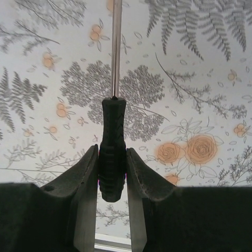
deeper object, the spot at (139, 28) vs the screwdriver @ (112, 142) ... spot at (139, 28)
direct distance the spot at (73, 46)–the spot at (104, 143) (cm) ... 14
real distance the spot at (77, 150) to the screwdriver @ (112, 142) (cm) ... 14
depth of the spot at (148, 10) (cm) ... 22
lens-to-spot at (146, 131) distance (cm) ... 26
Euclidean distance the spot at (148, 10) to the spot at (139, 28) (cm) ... 2
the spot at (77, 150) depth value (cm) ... 26
